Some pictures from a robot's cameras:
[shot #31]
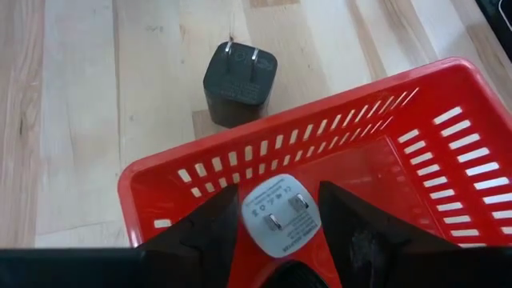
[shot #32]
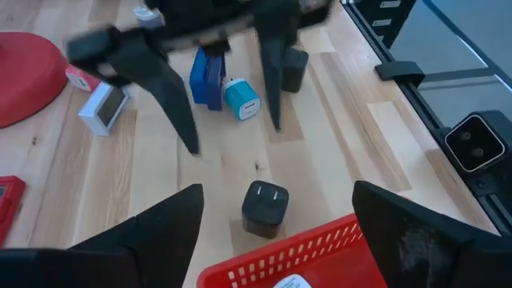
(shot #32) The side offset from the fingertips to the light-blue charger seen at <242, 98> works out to 27mm to the left.
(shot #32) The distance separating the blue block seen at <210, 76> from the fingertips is 205mm.
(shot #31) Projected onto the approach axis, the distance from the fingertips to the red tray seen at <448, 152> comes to 24mm.
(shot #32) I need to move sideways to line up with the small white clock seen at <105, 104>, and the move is 166mm to the left.
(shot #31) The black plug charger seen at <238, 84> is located 54mm from the end effector's fingertips.
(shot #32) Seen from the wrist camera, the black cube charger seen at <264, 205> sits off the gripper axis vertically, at 53mm down.
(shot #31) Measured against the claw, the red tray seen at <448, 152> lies right.
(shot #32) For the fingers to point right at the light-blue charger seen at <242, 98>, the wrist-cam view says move up.
